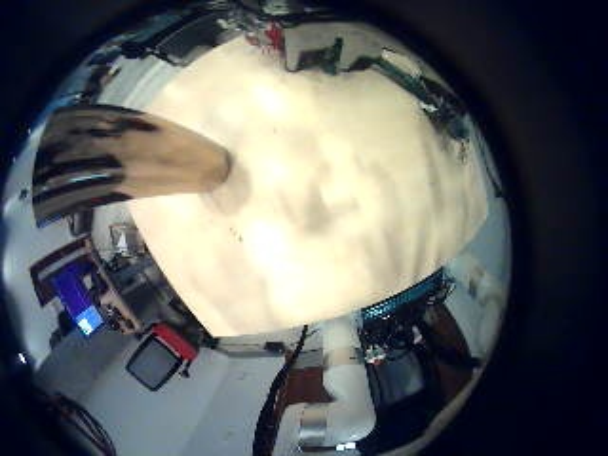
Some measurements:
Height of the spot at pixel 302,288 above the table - 0 millimetres
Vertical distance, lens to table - 264 millimetres
